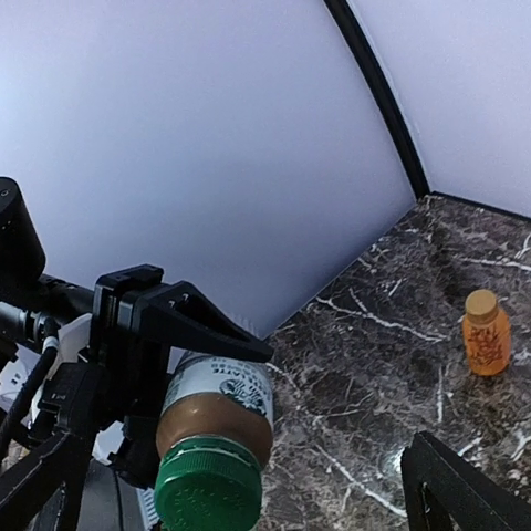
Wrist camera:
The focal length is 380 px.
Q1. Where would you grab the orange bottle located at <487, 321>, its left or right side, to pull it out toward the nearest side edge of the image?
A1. Right

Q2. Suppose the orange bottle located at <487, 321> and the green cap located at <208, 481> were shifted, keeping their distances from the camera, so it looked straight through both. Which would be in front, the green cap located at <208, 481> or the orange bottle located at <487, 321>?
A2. The green cap

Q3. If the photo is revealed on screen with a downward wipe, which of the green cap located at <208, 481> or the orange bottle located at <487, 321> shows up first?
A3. The orange bottle

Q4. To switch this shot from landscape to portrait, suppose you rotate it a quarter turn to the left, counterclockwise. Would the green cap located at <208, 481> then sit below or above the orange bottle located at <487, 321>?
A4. Below

